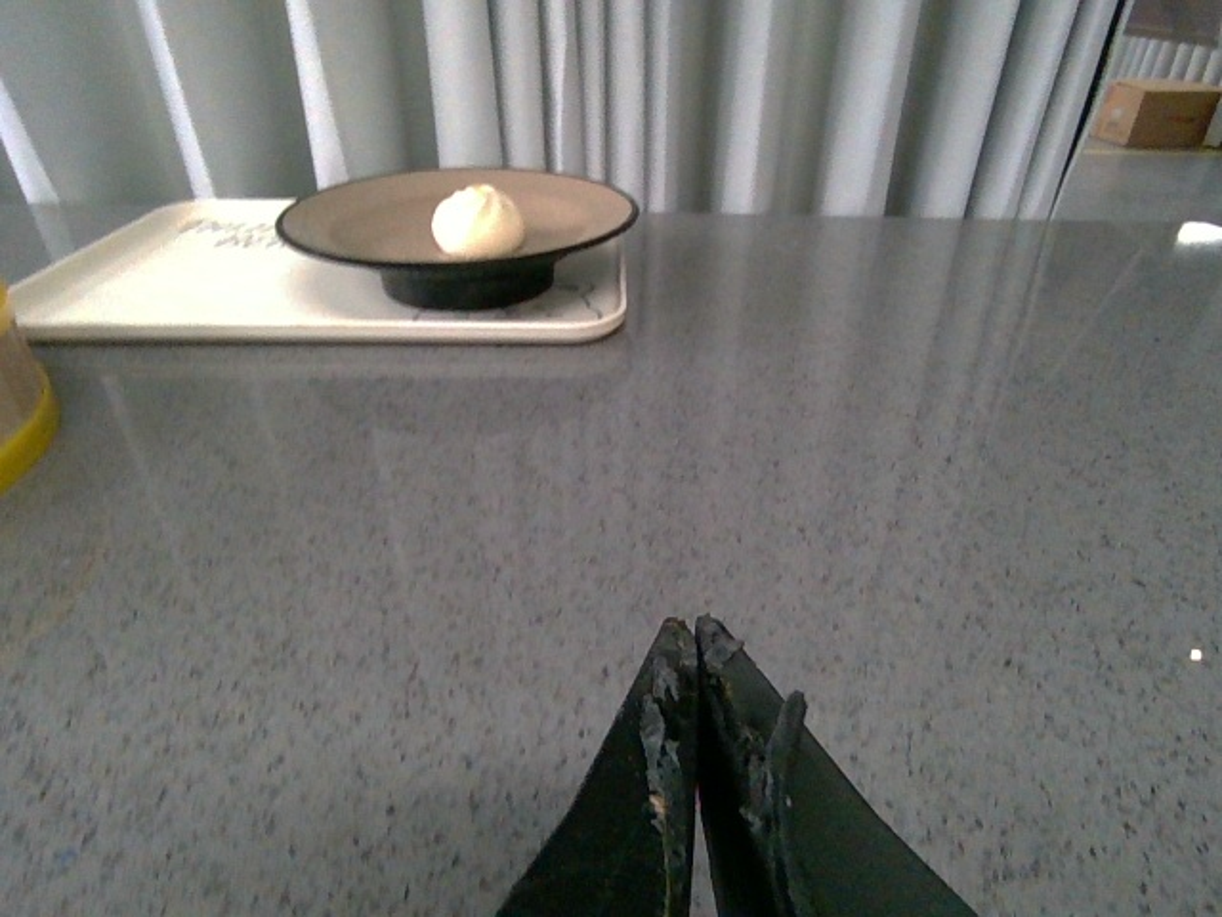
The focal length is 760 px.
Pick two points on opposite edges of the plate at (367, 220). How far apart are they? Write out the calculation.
Actual span ≈ 19.2 cm
Edges: (281, 238), (611, 238)
Span in pixels = 611 − 281 = 330 px
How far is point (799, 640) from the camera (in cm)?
24.2
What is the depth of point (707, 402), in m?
0.379
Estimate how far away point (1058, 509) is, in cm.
30.7
